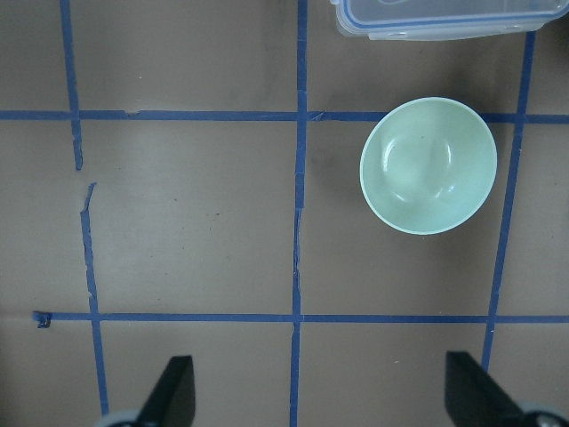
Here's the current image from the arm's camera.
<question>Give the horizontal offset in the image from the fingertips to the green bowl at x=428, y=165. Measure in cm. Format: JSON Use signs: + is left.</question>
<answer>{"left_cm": -14.5}</answer>
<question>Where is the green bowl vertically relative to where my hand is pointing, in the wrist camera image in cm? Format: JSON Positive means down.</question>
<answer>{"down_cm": -8.4}</answer>
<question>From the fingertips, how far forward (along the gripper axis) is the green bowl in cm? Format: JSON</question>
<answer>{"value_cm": 30.8}</answer>
